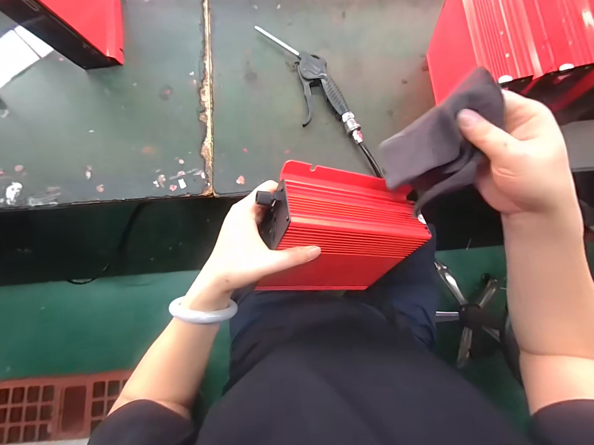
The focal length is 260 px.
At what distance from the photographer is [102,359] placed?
91.2 cm

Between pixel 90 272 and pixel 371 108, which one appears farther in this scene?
pixel 90 272

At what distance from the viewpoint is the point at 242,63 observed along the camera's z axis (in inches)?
17.92

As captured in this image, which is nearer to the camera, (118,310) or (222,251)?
(222,251)

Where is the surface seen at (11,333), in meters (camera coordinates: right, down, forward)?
(-1.000, 0.390, 0.893)

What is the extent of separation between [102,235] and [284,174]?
1.186 m

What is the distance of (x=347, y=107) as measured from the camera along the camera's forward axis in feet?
1.414

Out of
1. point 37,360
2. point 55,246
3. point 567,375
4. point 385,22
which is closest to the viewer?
point 567,375

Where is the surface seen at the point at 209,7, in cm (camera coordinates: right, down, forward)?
(-16.1, -39.6, 47.0)

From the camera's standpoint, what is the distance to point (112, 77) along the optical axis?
0.441 meters

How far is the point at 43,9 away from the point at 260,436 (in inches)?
22.22

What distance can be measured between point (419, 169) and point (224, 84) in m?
0.376

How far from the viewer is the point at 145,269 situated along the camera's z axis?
1.075m

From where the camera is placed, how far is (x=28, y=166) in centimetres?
41.1

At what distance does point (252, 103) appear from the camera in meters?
0.444

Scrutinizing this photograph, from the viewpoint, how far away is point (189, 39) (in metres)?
0.458

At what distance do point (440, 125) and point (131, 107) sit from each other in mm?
472

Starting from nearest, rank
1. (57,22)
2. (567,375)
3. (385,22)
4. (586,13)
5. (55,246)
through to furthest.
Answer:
(567,375), (586,13), (57,22), (385,22), (55,246)

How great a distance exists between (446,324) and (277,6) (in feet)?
3.679

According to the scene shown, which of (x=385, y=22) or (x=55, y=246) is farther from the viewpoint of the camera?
(x=55, y=246)

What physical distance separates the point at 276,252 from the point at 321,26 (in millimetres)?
454

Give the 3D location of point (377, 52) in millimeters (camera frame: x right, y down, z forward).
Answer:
(149, -315, 472)

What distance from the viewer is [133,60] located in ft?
1.465
